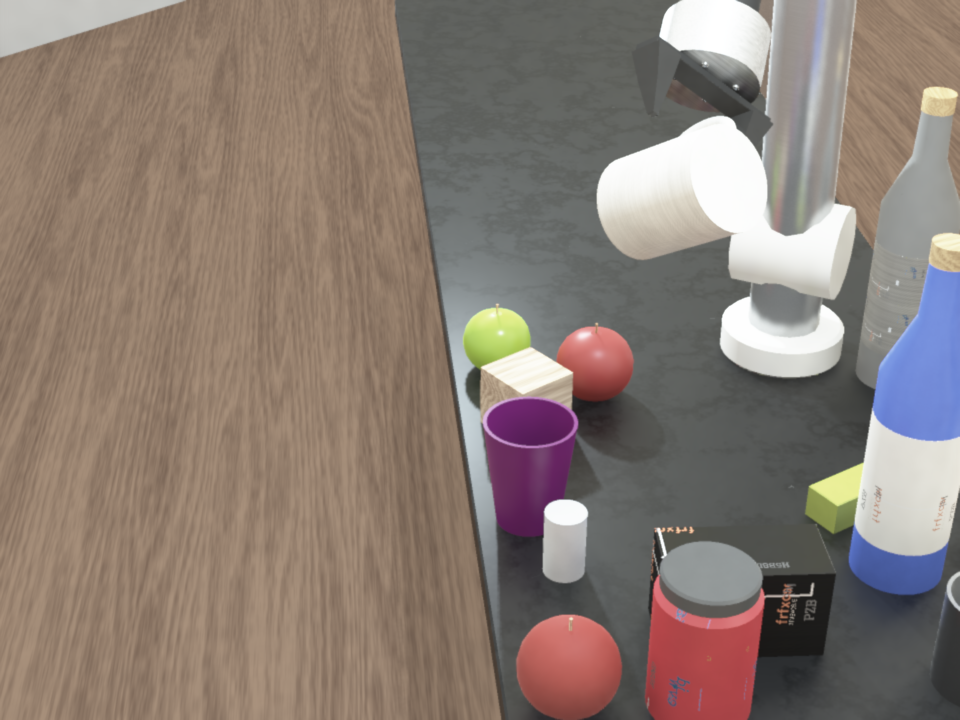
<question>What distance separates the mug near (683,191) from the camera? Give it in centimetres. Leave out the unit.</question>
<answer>106</answer>
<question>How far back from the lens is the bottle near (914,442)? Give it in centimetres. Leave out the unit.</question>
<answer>118</answer>
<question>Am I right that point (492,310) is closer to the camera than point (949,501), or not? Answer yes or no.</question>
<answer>no</answer>
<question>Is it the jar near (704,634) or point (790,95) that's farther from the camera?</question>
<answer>point (790,95)</answer>
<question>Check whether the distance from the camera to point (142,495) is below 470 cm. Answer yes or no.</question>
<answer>yes</answer>
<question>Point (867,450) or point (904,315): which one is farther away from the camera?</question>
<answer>point (904,315)</answer>
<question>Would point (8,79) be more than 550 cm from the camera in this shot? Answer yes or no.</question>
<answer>no</answer>
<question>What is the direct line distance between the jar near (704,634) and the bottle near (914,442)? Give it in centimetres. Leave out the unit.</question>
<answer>25</answer>
